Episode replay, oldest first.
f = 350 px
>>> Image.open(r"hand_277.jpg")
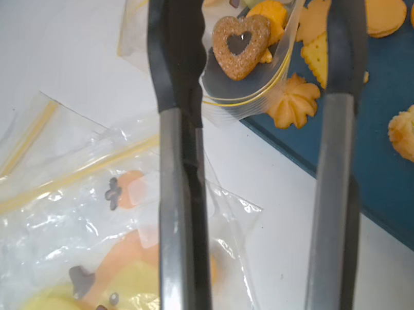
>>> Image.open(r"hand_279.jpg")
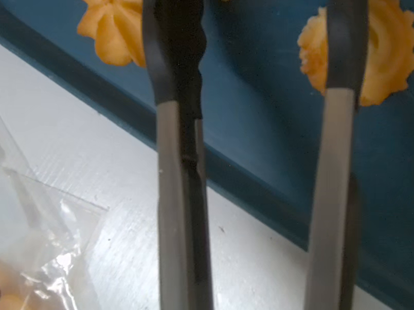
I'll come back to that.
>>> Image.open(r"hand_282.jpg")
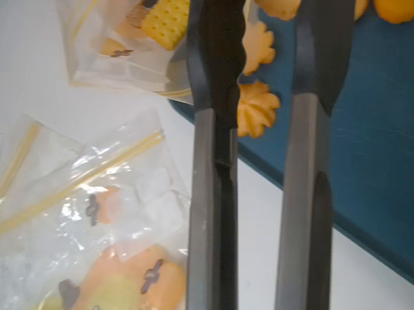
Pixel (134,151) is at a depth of 29.3 cm.
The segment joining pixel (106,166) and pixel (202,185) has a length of 22.3 cm.
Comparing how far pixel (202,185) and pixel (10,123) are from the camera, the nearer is pixel (202,185).
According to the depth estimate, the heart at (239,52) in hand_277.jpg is 25.1 cm from the camera.
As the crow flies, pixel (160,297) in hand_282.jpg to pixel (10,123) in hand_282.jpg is 22.1 cm.
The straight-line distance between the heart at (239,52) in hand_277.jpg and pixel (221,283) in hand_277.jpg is 15.2 cm.
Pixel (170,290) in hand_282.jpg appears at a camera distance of 25.0 cm.
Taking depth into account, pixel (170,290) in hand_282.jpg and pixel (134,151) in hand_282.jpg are 10.7 cm apart.
